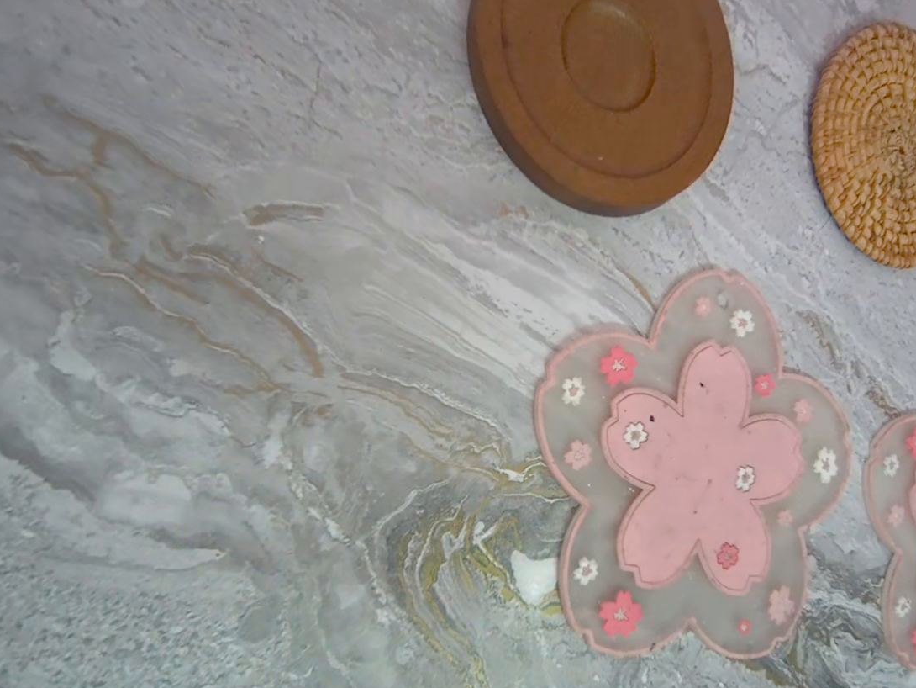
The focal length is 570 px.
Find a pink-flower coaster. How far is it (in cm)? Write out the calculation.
Pixel: (693, 444)
Endpoints: (672, 291), (723, 652)
Size in the image = sqrt((723 - 672)**2 + (652 - 291)**2) = 365 px
Physical size ~ 14.4 cm
Depth = focal length * physical size / size in the image = 570 * 14.4 / 365 = 22.5 cm
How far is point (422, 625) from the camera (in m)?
0.200
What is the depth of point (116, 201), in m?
0.170
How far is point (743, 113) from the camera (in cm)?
24.9
